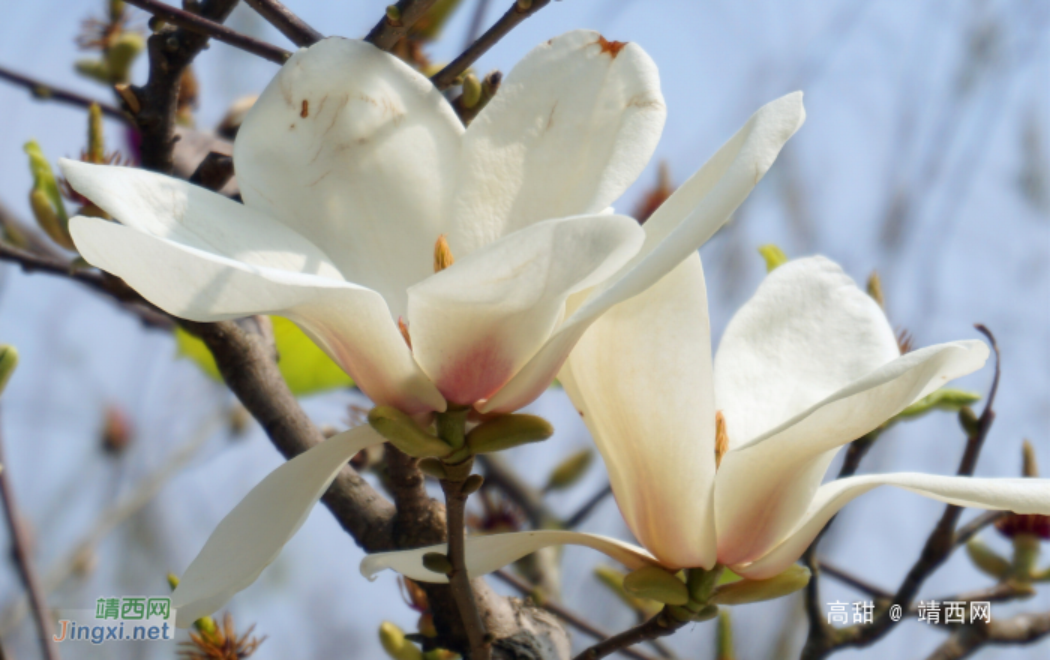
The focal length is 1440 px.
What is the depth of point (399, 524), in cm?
32.3
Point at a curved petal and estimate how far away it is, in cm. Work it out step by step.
Pixel: (264, 293)
Edges: (69, 224), (444, 404)
Size in pixels = sqrt((444 - 69)^2 + (404 - 224)^2) = 416 px
Actual size: about 6.6 cm
Depth = focal length * actual size / size in pixels = 1440 * 6.6 / 416 = 22.8 cm
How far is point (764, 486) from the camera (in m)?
0.27
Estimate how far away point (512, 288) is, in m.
0.23
